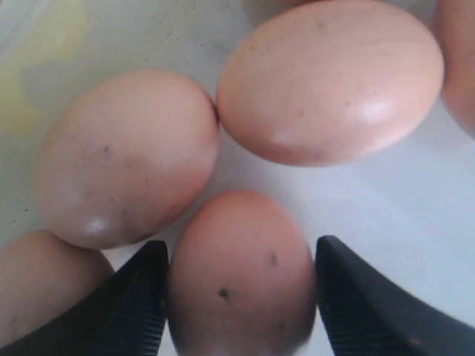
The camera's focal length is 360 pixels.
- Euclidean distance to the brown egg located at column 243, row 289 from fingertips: 0.032 m
